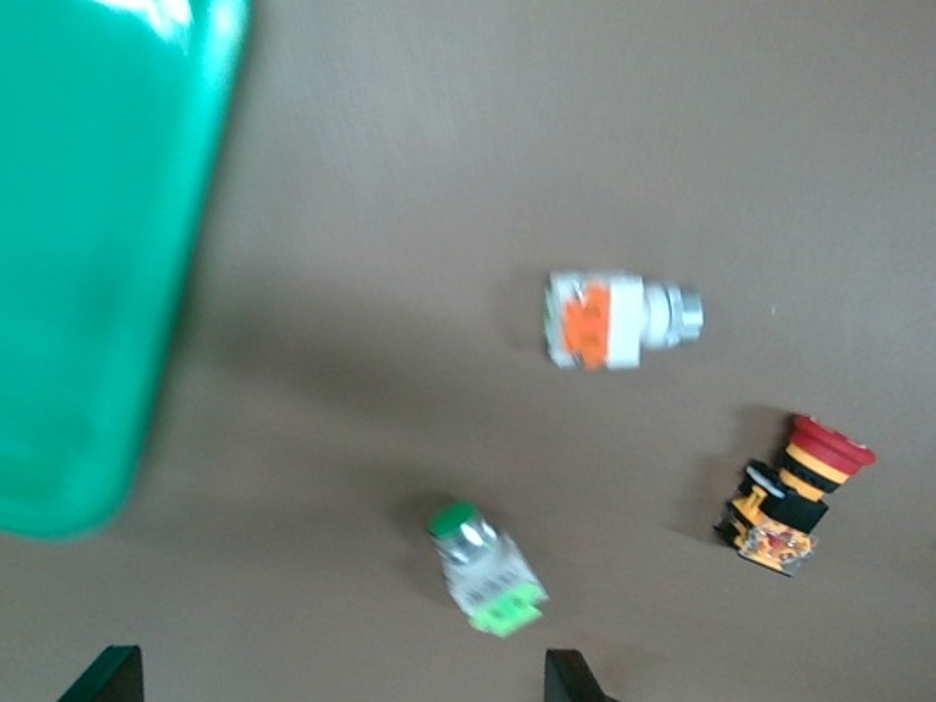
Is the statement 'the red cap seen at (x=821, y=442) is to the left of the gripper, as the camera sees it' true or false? False.
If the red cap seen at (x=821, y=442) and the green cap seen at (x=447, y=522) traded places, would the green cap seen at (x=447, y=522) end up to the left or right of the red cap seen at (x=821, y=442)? Right.
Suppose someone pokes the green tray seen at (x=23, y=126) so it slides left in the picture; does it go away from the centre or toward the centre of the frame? Away from the centre.
